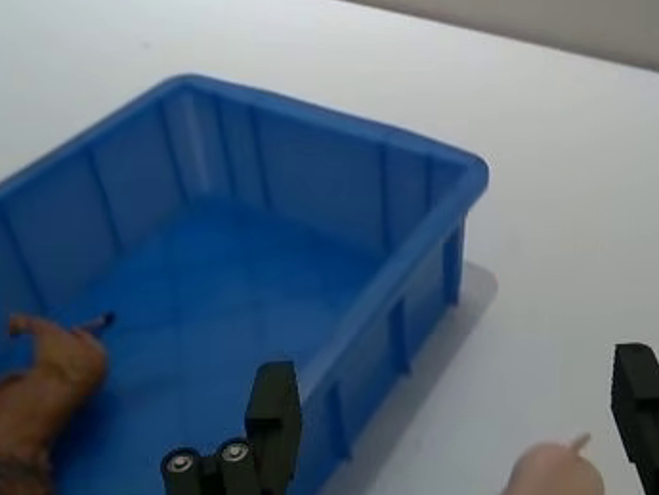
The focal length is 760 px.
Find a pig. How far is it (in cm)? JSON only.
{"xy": [551, 490], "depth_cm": 22.6}
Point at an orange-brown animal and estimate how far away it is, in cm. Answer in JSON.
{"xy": [8, 421], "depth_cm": 26.2}
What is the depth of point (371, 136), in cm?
34.4
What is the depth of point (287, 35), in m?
0.576
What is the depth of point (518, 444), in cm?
29.6
